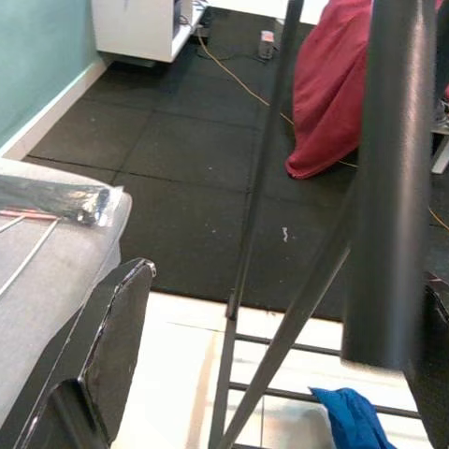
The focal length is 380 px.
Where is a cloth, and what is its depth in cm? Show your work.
Pixel: (356, 426)
Opposite edges: (331, 427), (373, 409)
Size in the image = √((373 - 331)² + (427 - 409)²) = 46 px
Actual size ≈ 8.9 cm
Distance from the camera = focal length × actual size / size in the image = 380 × 8.9 / 46 = 73.5 cm
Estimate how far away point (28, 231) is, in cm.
60.0
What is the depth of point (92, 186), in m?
0.68
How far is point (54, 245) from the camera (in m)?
0.59
